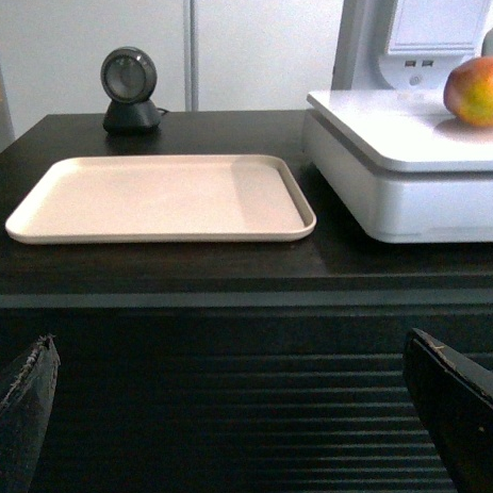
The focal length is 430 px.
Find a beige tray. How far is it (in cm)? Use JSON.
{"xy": [121, 199], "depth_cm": 49.3}
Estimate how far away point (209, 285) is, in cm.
35.6
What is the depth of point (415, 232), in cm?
35.2
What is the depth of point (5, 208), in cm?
48.5
